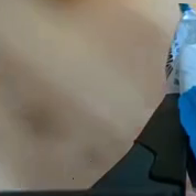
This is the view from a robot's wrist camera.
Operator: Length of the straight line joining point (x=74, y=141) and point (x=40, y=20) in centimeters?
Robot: about 8.5 centimetres
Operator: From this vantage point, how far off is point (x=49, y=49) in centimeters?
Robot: about 24.5 centimetres
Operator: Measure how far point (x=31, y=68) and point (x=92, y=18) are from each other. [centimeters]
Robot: about 5.2 centimetres
